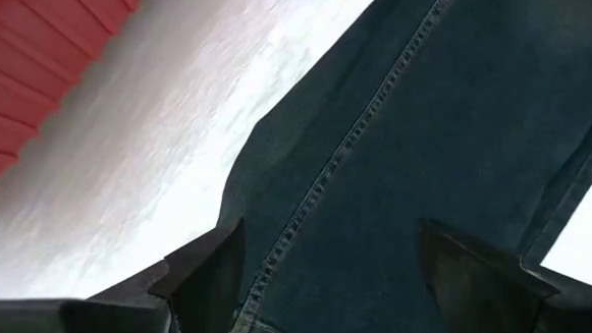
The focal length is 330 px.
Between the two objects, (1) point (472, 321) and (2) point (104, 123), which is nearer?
(1) point (472, 321)

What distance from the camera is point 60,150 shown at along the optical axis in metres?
0.35

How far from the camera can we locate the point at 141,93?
1.182 feet

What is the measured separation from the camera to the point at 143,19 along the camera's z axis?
374 mm

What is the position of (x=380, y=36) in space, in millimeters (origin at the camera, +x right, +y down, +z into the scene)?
(81, -124, 316)

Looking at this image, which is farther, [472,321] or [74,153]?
[74,153]

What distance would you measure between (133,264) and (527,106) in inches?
16.29

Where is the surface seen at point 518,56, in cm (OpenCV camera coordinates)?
(21.3, -10.5, 31.3)

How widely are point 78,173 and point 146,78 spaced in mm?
124

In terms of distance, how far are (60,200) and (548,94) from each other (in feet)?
1.65

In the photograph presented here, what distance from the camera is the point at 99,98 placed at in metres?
0.36

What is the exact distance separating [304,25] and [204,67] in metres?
0.12

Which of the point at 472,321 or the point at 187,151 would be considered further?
the point at 187,151

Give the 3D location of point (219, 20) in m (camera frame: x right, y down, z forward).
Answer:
(-0.084, -0.161, 0.368)

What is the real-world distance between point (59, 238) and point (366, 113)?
335 millimetres

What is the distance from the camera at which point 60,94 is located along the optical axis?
32.1cm

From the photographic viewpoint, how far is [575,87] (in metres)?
0.31

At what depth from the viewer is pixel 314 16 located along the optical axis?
0.36 meters

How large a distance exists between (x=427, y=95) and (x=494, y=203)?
11.7cm

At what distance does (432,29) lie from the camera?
0.31 meters

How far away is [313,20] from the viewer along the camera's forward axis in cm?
36.2
